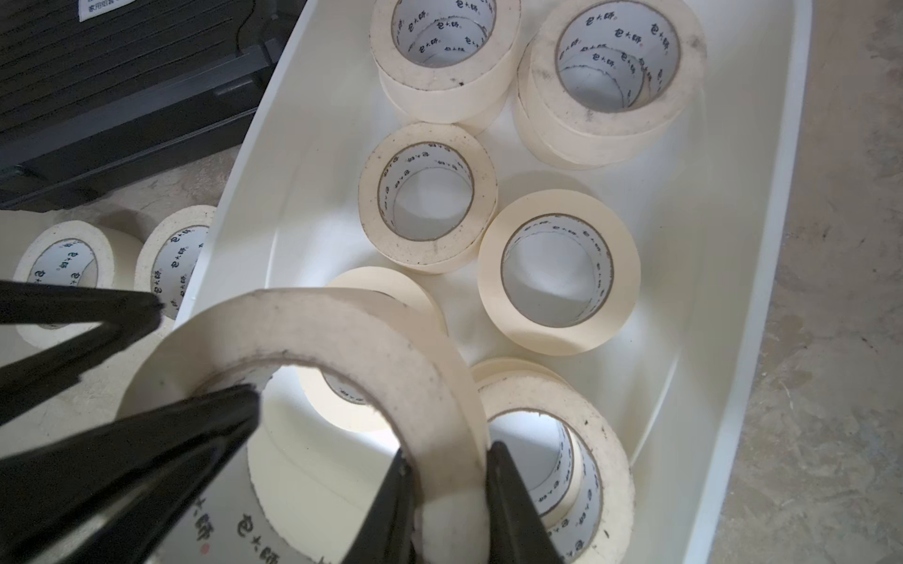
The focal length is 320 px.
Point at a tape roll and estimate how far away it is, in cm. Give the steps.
Pixel: (562, 212)
Endpoints: (558, 189), (558, 355)
Size in the image = 355 - 189 = 166 px
True size: about 11.6 cm
Distance = focal length * true size / size in the image = 320 * 11.6 / 166 = 22.4 cm
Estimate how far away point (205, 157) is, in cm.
33.6
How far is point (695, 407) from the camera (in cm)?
17.8
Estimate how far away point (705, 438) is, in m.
0.165
